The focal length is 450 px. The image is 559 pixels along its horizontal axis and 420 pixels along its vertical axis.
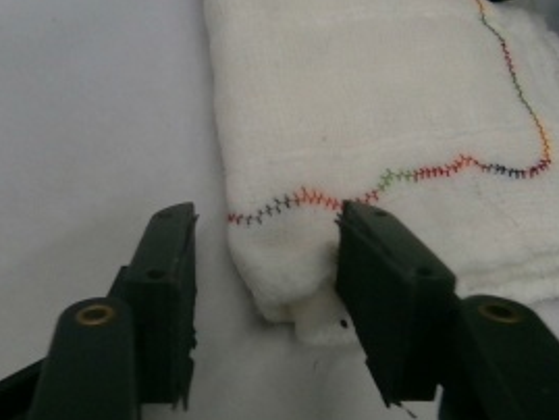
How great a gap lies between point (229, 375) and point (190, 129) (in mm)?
71

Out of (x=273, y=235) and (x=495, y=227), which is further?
(x=495, y=227)

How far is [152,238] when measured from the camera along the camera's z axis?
8.0cm

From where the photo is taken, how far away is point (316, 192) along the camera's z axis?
12.1 cm

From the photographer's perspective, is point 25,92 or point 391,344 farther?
point 25,92

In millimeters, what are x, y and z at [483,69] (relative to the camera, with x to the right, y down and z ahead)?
(67, -47, 160)

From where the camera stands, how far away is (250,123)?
125 mm

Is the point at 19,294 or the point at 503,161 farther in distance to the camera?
the point at 503,161

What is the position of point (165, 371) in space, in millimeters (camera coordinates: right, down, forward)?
(-18, 26, 69)

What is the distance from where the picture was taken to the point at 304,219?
0.117 meters

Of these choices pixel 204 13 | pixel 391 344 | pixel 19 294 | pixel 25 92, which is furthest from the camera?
pixel 204 13

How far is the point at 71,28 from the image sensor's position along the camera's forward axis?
0.442ft

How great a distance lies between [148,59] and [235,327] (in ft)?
0.286

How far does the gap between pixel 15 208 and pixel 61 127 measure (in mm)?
27

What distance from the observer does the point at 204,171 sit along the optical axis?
130 mm

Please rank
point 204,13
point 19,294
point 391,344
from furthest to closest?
point 204,13
point 19,294
point 391,344

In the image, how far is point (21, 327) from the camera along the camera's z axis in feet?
0.319

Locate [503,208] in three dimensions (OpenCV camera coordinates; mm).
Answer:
(64, 0, 138)

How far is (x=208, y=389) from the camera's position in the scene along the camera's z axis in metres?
0.106

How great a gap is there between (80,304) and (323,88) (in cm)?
9.7

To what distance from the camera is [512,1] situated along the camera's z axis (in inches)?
7.35
